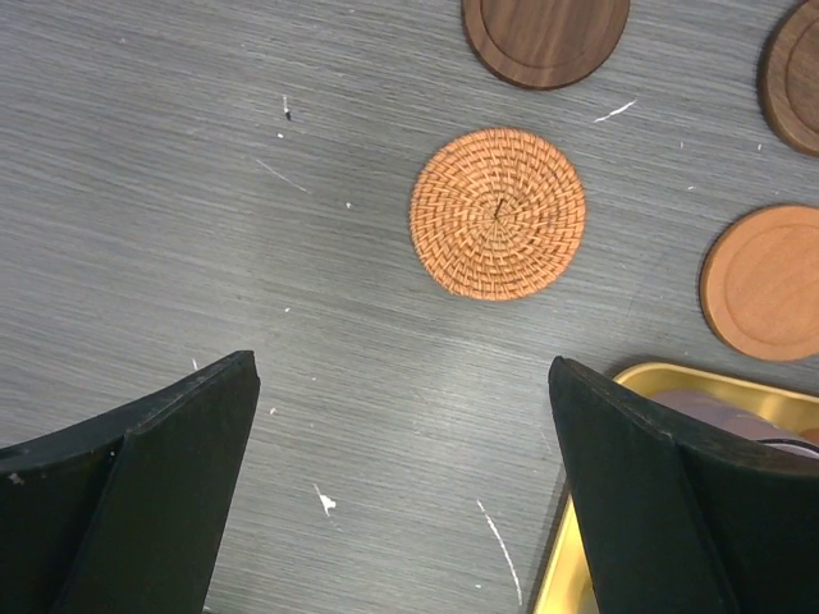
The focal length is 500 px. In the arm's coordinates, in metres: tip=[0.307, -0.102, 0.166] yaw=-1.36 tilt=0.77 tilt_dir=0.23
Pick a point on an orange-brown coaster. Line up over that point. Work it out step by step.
Orange-brown coaster: pixel (760, 271)
Spot straight below the gripper: (409, 310)
Offset right in the picture ≈ 0.200 m
Offset up in the picture ≈ 0.027 m
Picture right, in the arm's axes = (cos(yaw), sin(yaw)) = (cos(-1.36), sin(-1.36)) = (0.209, -0.978)
Picture up, in the arm's axes = (-sin(yaw), cos(yaw)) = (0.978, 0.209)
Move = offset right × picture right + offset up × picture up = 0.200 × (0.209, -0.978) + 0.027 × (0.978, 0.209) = (0.068, -0.190) m
Target = tip + move = (0.307, -0.102) + (0.068, -0.190) = (0.375, -0.292) m
Distance to move = √(0.068² + (-0.190)²) = 0.202 m
Lined up to begin with (within 0.02 m)? 0.202 ≥ 0.02, so no
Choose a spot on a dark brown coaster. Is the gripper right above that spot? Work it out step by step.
Dark brown coaster: pixel (535, 44)
Spot straight below the gripper: (409, 310)
Offset right in the picture ≈ 0.067 m
Offset up in the picture ≈ 0.148 m
Picture right, in the arm's axes = (cos(yaw), sin(yaw)) = (cos(-1.36), sin(-1.36)) = (0.209, -0.978)
Picture up, in the arm's axes = (-sin(yaw), cos(yaw)) = (0.978, 0.209)
Move = offset right × picture right + offset up × picture up = 0.067 × (0.209, -0.978) + 0.148 × (0.978, 0.209) = (0.159, -0.035) m
Target = tip + move = (0.307, -0.102) + (0.159, -0.035) = (0.466, -0.137) m
Distance to move = √(0.159² + (-0.035)²) = 0.163 m
Lined up (within 0.02 m)? 0.163 ≥ 0.02, so no
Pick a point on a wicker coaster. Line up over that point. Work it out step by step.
Wicker coaster: pixel (499, 201)
Spot straight below the gripper: (409, 310)
Offset right in the picture ≈ 0.050 m
Offset up in the picture ≈ 0.064 m
Picture right, in the arm's axes = (cos(yaw), sin(yaw)) = (cos(-1.36), sin(-1.36)) = (0.209, -0.978)
Picture up, in the arm's axes = (-sin(yaw), cos(yaw)) = (0.978, 0.209)
Move = offset right × picture right + offset up × picture up = 0.050 × (0.209, -0.978) + 0.064 × (0.978, 0.209) = (0.073, -0.036) m
Target = tip + move = (0.307, -0.102) + (0.073, -0.036) = (0.380, -0.138) m
Distance to move = √(0.073² + (-0.036)²) = 0.081 m
Lined up to begin with (within 0.02 m)? 0.081 ≥ 0.02, so no
